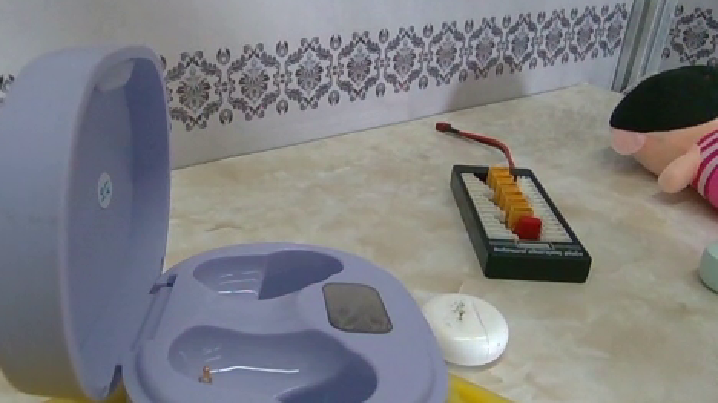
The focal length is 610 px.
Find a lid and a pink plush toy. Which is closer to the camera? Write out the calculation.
Lid: pixel (62, 285), depth ≈ 5.5 cm
Pink plush toy: pixel (685, 124), depth ≈ 50.4 cm
Compare the depths: 5.5 < 50.4
Answer: lid
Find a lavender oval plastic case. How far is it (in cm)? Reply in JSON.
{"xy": [279, 370], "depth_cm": 7.6}
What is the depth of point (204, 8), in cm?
50.8
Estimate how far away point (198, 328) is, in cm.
7.9
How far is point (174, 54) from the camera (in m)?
0.511
